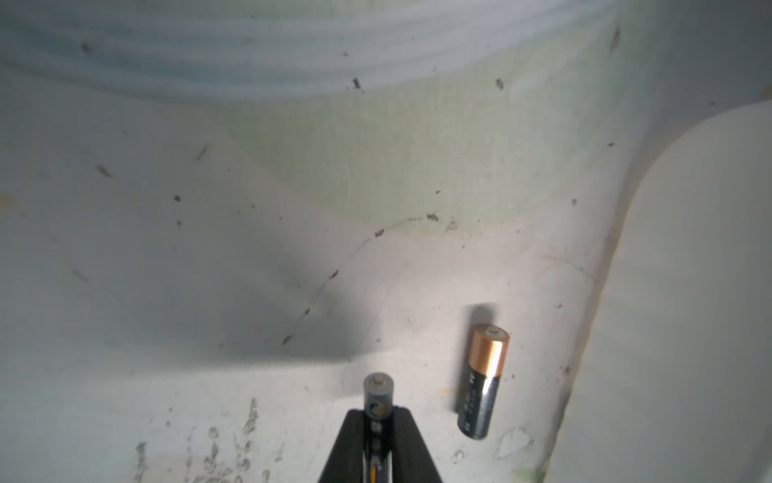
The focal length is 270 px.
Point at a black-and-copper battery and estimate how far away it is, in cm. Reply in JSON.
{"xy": [489, 336], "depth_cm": 11.1}
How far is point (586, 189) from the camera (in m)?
0.111
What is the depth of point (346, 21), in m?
0.081
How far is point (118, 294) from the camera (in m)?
0.090
